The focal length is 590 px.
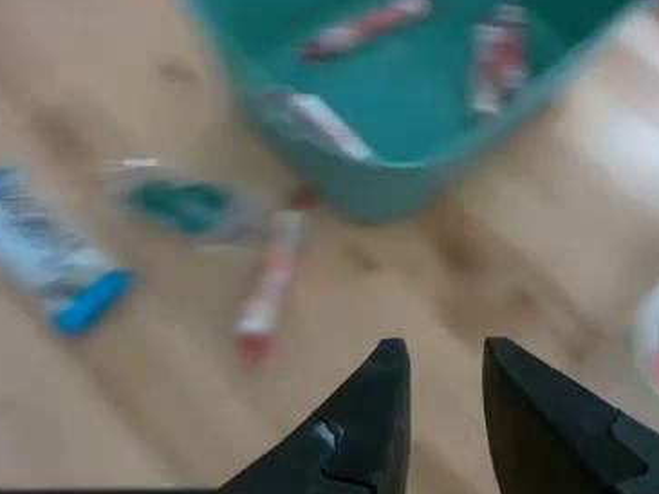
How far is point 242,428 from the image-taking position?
0.25m

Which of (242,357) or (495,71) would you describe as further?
(495,71)

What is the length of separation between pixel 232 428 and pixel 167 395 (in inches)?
1.23

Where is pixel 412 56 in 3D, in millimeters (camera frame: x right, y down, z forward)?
(47, -107, 333)

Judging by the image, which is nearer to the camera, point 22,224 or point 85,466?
point 85,466

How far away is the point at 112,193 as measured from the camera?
29.8cm

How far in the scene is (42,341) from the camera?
0.27m

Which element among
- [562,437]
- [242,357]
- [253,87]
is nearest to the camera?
[562,437]

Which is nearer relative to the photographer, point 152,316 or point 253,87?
point 253,87

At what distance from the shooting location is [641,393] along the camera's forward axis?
196 mm

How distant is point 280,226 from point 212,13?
0.10 m

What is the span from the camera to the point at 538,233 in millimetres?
293

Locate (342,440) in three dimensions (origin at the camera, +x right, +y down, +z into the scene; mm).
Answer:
(2, 22, 67)

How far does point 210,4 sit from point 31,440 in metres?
0.20

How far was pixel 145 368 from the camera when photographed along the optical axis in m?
0.26

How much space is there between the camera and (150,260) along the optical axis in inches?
11.21

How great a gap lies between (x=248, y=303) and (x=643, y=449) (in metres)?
0.23

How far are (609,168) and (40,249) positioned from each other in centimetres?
28.6

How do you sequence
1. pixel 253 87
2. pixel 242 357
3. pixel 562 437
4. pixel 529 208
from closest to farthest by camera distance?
pixel 562 437 < pixel 253 87 < pixel 242 357 < pixel 529 208

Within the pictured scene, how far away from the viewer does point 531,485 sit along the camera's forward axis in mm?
78

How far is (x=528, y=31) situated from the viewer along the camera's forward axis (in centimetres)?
33.7

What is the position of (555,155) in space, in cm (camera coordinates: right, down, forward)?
(12.4, -5.0, 31.2)

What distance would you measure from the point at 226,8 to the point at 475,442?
9.01 inches
